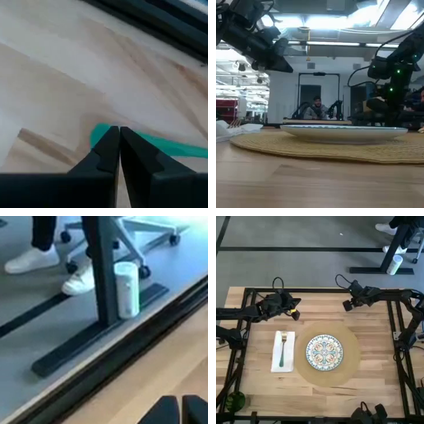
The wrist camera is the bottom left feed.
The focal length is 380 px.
* **far object pixel (x=121, y=377) vs pixel (x=42, y=263):** Pixel (x=42, y=263).
* **far object pixel (x=131, y=422) vs pixel (x=67, y=315):** Pixel (x=67, y=315).
* **far object pixel (x=101, y=328) vs pixel (x=92, y=231):** Pixel (x=101, y=328).
* **straight-line distance pixel (x=92, y=231) to pixel (x=101, y=328):** 41 centimetres.
* **camera range to pixel (x=72, y=417):** 34 centimetres.
* **estimated 3D distance, pixel (x=72, y=417) to pixel (x=42, y=263):** 180 centimetres.
